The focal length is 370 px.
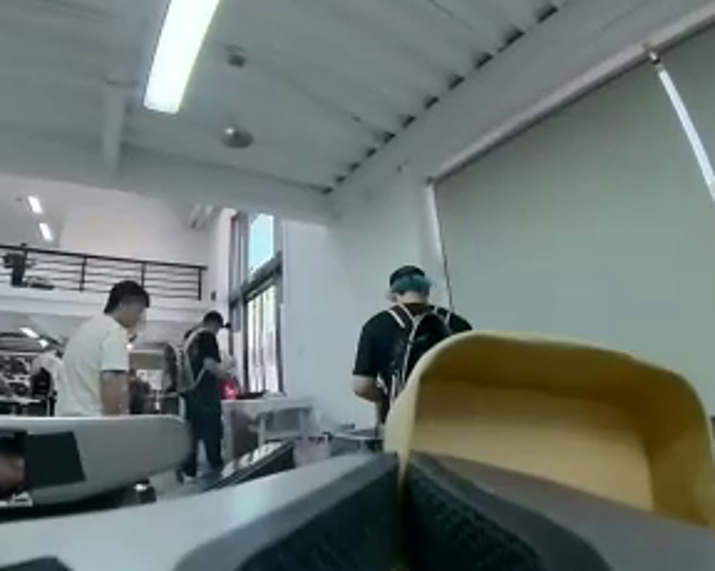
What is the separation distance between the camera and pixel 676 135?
4.437 feet

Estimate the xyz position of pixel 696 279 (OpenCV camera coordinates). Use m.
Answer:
(1.509, -0.015, 1.293)

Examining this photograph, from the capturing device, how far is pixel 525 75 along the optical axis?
183.6cm

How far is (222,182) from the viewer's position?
9.906 ft

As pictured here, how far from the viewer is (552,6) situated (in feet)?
5.184

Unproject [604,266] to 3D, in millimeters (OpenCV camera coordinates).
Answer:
(1260, -88, 1676)

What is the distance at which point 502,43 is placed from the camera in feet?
6.130

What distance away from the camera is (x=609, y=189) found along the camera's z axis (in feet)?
5.424

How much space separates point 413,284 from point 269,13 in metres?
1.545

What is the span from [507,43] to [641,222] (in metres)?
1.302

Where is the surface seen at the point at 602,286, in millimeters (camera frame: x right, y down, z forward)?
(1248, 15, 1684)

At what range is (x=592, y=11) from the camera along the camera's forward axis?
1.452m

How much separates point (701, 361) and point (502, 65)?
1.928m

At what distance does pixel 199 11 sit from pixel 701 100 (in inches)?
90.36

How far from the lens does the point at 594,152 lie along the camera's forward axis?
1.719 metres

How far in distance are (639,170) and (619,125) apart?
28.4 centimetres

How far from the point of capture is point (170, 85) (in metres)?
1.659

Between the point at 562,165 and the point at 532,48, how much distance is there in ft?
2.306
